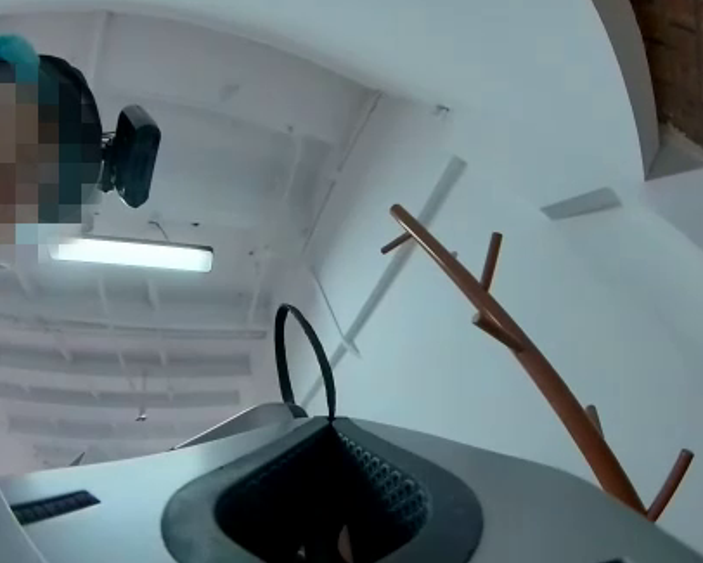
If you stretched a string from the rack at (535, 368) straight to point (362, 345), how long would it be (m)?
About 1.314 metres
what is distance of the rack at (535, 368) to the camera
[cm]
About 28.5 centimetres
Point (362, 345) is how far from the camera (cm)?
About 155.8 centimetres
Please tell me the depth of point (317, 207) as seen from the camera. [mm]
About 2019 millimetres
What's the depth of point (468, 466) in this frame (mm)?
About 65 millimetres
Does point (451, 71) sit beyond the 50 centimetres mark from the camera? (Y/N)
Y
